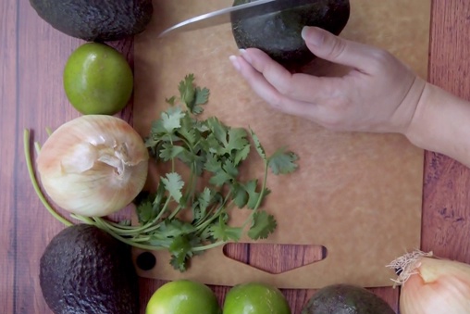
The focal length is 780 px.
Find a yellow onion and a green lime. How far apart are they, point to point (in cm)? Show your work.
Yellow onion: pixel (93, 165), depth ≈ 58.7 cm
Green lime: pixel (97, 80), depth ≈ 60.5 cm
Gap in the image plane ≈ 6.6 cm
Depth gap = 60.5 - 58.7 = 1.8 cm
Distance = √(gap in the image plane² + depth gap²) = √(6.6² + 1.8²) = 6.8 cm
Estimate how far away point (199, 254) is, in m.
0.644
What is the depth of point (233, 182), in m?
0.632
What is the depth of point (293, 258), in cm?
64.6
